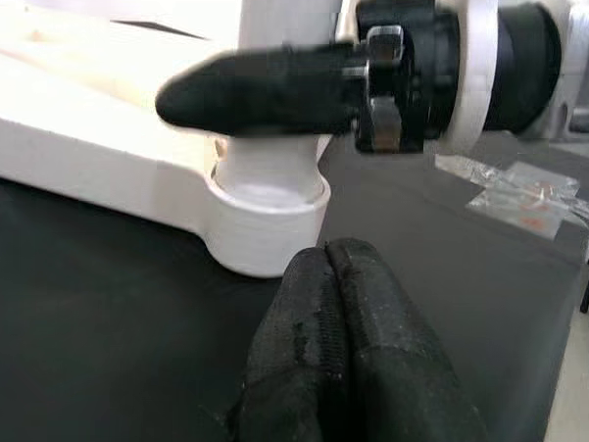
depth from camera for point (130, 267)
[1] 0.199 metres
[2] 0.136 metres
[1] 0.199 metres
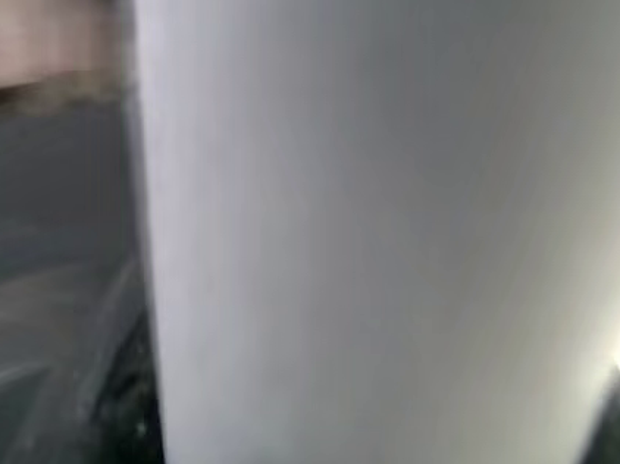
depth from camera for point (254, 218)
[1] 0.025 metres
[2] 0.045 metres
[2] 0.045 metres
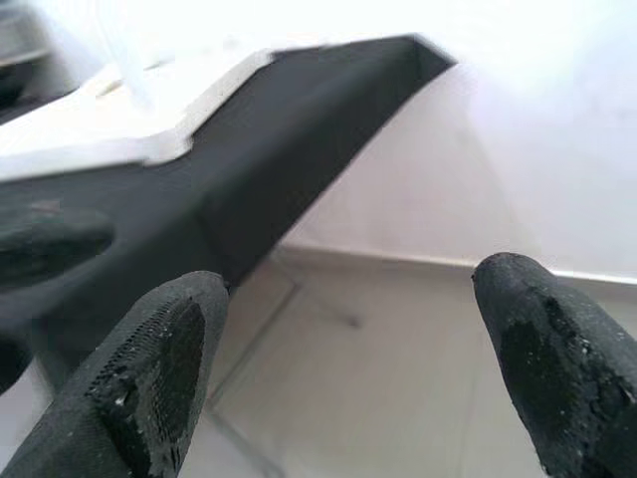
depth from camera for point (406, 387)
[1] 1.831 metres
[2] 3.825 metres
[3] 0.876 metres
[3] 0.876 metres
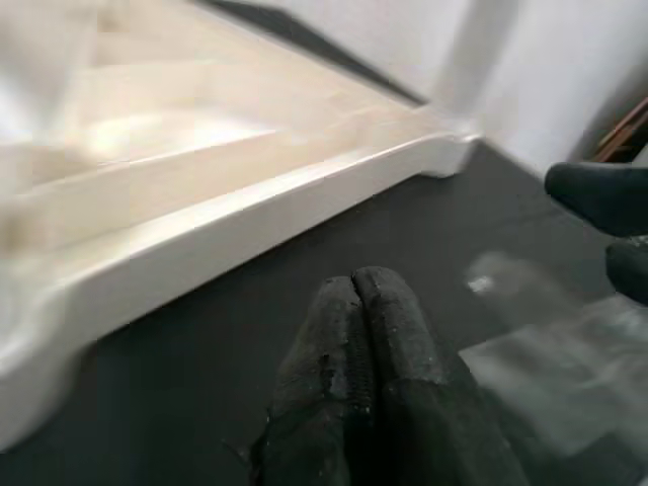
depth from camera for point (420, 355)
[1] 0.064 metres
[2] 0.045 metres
[1] 0.064 metres
